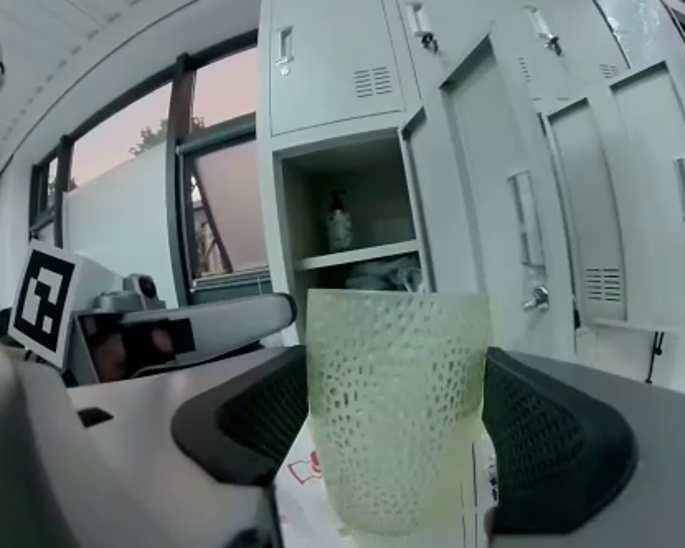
<question>What distance separates the cup from the camera in cm? Round it. Digits only.</question>
<answer>6</answer>
<question>Which is farther out, the surface at 453,276 or the surface at 380,122?</question>
<answer>surface at 380,122</answer>
